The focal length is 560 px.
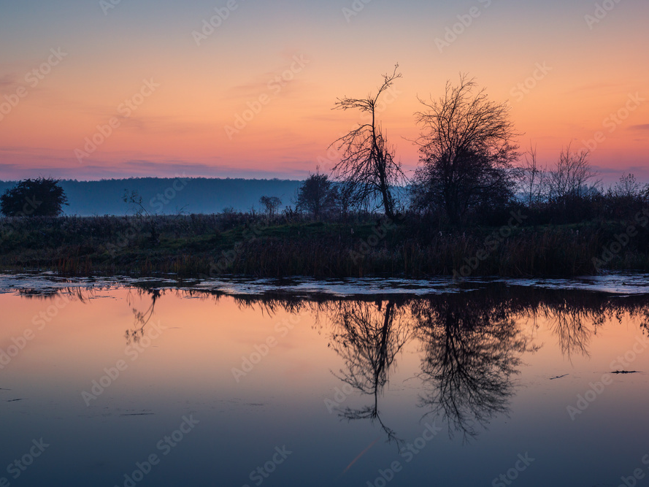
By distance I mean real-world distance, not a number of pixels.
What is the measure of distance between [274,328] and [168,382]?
295 centimetres

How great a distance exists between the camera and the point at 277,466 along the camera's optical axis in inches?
165

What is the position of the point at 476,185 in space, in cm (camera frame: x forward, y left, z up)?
(2158, -584, 222)

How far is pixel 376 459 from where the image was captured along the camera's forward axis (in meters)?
4.34

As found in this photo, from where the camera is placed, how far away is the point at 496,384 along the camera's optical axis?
624 cm

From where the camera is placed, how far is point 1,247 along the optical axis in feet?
79.0

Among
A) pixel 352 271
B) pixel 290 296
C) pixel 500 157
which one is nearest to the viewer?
pixel 290 296

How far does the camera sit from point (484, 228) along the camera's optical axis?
20471 millimetres

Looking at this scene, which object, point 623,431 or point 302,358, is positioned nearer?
point 623,431

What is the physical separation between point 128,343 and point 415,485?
17.7 feet

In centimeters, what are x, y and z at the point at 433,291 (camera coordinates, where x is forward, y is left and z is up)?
(1221, -237, -105)

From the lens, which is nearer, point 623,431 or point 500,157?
point 623,431

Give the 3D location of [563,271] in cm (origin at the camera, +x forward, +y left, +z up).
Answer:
(1515, -644, -77)

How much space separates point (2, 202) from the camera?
4634cm

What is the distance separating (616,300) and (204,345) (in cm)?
820

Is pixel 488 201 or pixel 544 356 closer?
pixel 544 356

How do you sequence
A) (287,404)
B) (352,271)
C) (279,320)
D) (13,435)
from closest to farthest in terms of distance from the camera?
(13,435) → (287,404) → (279,320) → (352,271)

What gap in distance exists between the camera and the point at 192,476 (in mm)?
4044

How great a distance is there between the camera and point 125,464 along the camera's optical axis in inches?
165

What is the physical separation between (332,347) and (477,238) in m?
12.1

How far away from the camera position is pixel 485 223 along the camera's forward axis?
69.2 ft

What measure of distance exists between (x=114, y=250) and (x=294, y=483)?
62.0 feet

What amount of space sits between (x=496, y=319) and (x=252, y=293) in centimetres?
556
